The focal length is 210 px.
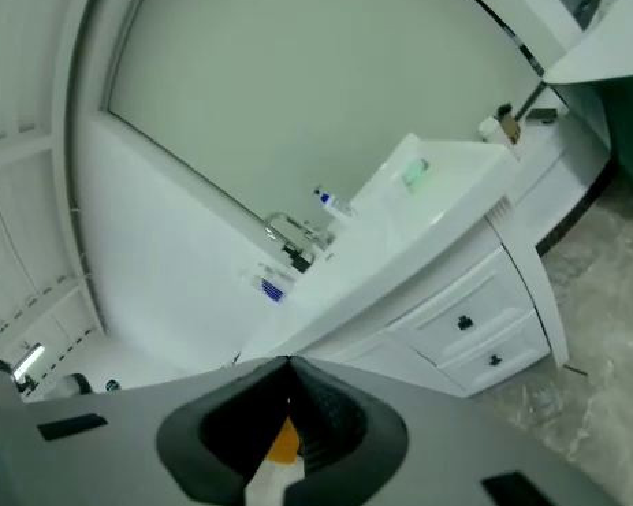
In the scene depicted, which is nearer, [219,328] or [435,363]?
[435,363]

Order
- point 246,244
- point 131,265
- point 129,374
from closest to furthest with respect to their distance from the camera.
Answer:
point 246,244 < point 131,265 < point 129,374

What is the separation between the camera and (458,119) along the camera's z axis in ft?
2.338

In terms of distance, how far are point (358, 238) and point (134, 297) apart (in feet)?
7.327

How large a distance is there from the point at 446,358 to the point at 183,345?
2.265 meters

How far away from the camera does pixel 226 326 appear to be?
4.512 ft

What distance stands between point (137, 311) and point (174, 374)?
1507mm

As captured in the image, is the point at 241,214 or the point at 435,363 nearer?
the point at 435,363

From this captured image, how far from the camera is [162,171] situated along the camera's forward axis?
0.869 m

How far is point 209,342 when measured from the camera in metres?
1.576

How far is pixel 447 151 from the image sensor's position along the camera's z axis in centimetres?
38.0

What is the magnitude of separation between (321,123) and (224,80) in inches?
20.66

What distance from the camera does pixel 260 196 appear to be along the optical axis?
3.418 feet

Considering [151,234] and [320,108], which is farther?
[151,234]

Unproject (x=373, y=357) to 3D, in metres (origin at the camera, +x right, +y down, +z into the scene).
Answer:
(0.155, 0.273, 0.504)

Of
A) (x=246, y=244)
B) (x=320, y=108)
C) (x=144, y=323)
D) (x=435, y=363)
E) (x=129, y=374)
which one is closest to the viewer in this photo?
(x=435, y=363)

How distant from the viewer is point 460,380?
1.637 feet

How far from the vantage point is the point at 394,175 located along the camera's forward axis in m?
0.620

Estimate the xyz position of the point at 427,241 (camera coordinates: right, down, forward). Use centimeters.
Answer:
(16.3, -1.7, 28.8)

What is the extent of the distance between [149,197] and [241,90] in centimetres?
77.5

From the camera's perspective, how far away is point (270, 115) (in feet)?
2.718

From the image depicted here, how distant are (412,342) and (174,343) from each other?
237.9 cm

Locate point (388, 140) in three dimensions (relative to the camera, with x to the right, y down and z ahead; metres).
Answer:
(0.319, -0.484, 0.815)
